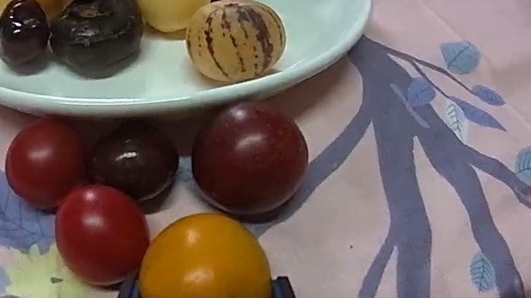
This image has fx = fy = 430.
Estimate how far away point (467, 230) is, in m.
0.154
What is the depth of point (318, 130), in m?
0.182
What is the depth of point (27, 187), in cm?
14.2
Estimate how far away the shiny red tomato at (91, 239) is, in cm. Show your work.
Physical size ≈ 2.9 cm
Endpoints: (63, 260), (138, 207)
Size in the image = √((138 - 63)² + (260 - 207)²) = 92 px
Depth = focal length · physical size / size in the image = 430 · 2.9 / 92 = 13.6 cm
